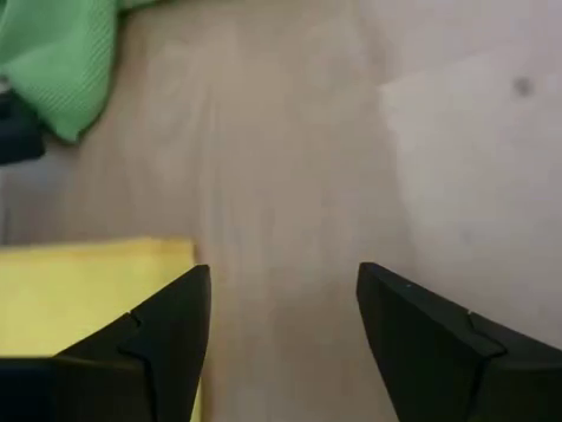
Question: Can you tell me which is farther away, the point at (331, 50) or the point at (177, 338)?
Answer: the point at (331, 50)

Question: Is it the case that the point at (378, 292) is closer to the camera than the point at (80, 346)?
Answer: no

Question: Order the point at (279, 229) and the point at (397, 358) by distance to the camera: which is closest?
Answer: the point at (397, 358)

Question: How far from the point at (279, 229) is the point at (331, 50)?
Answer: 2.6 inches

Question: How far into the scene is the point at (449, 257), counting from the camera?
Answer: 4.3 inches

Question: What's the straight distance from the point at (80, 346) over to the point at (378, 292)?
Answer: 2.6 inches

